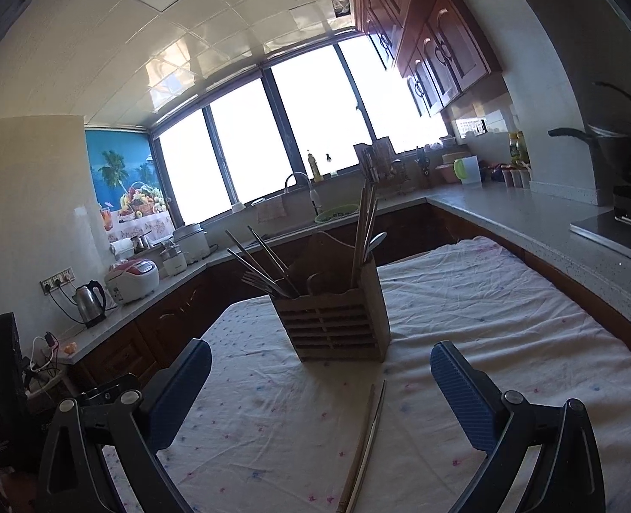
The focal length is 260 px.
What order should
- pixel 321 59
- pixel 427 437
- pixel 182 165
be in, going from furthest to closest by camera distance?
pixel 182 165 > pixel 321 59 > pixel 427 437

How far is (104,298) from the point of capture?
1.101 meters

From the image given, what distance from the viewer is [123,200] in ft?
5.692

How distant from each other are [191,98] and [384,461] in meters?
2.799

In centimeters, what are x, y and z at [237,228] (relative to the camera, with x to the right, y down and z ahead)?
(-65.7, -23.5, 214.3)

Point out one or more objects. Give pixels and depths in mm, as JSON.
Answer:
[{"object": "thin metal rod", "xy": [367, 451], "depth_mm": 203}, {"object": "slatted brown wooden utensil holder", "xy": [335, 322], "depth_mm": 346}]

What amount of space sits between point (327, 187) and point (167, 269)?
128.7 centimetres

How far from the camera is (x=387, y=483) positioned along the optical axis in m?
0.161

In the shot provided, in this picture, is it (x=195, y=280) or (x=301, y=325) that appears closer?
(x=301, y=325)

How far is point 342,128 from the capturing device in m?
1.945

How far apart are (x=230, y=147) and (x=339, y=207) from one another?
1.183 m

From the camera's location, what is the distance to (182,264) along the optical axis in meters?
1.658

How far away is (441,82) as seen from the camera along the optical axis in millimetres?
1051

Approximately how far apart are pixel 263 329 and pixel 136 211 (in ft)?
6.563

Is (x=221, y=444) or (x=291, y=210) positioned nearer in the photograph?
(x=221, y=444)

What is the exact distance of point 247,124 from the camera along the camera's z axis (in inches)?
81.36

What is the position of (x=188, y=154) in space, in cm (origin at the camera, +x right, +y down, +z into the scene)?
(-122.7, -98.7, 220.7)

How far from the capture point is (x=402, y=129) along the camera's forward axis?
184.8cm
